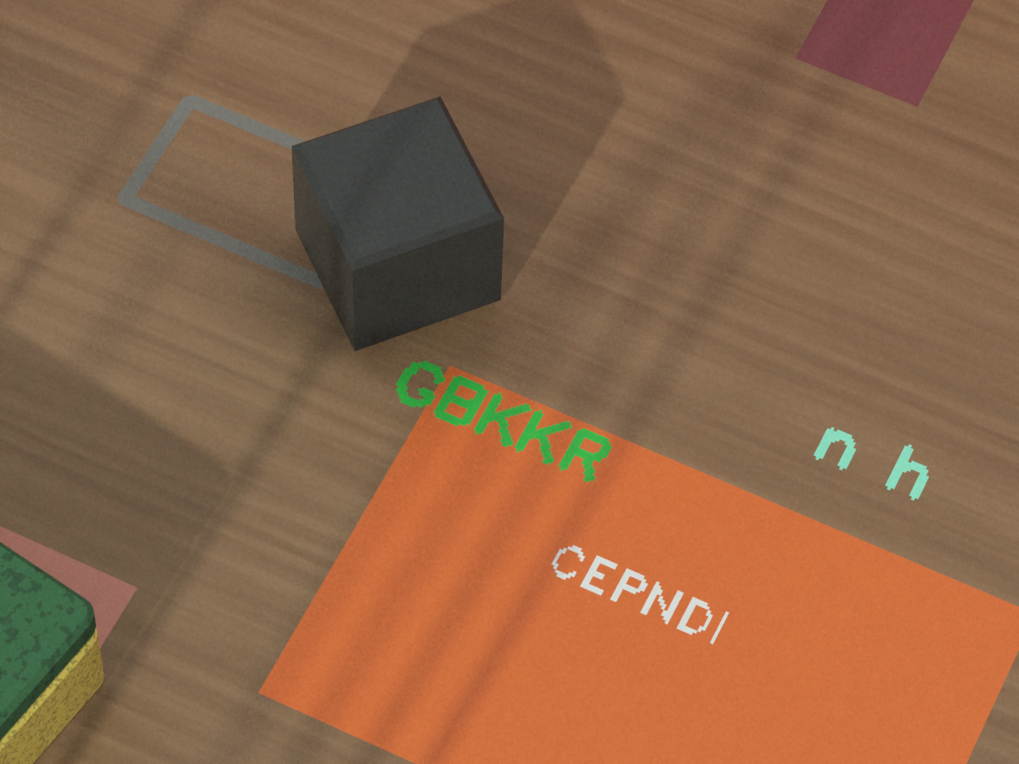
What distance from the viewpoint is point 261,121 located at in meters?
0.66

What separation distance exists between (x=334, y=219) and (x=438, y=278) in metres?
0.02

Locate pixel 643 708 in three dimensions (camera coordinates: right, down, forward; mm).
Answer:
(22, 54, 594)

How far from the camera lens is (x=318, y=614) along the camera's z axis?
0.60m

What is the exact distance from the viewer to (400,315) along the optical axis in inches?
24.58

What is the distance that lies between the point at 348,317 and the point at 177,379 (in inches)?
1.25

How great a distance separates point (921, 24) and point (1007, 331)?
6.9cm

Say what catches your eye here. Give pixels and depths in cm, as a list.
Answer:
- cube [397,222]: 61.0 cm

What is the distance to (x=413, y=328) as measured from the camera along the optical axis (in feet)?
2.07

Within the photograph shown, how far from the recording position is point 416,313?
2.054 ft

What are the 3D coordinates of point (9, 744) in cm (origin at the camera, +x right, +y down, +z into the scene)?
(-7.9, 5.8, 57.1)

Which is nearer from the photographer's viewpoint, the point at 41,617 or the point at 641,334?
the point at 41,617

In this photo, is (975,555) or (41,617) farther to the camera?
(975,555)

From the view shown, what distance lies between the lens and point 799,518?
0.61m

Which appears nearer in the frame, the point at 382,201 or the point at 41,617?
the point at 41,617

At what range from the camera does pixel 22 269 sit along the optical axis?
63.6 centimetres

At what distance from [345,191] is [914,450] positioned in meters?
0.11

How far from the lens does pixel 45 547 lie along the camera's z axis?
0.61m
